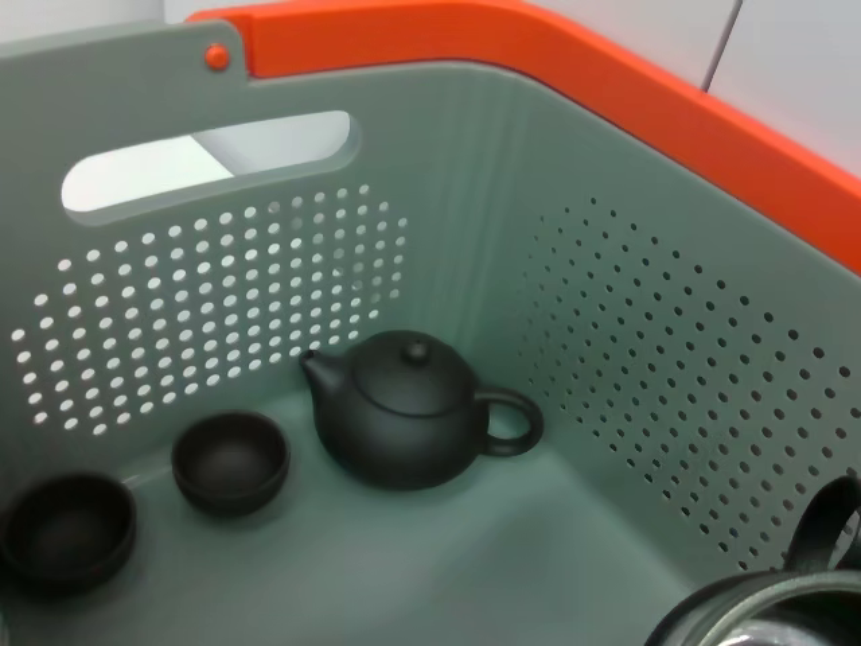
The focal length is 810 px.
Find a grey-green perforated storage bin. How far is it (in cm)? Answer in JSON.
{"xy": [486, 216], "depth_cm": 38.7}
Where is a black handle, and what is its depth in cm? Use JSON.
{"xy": [498, 447], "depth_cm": 39.0}
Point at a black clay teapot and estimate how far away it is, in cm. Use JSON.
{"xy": [401, 420], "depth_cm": 35.2}
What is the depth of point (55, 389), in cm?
31.7
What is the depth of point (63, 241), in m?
0.288
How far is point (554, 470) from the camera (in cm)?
39.8
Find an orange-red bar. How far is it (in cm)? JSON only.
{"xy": [303, 37], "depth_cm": 30.7}
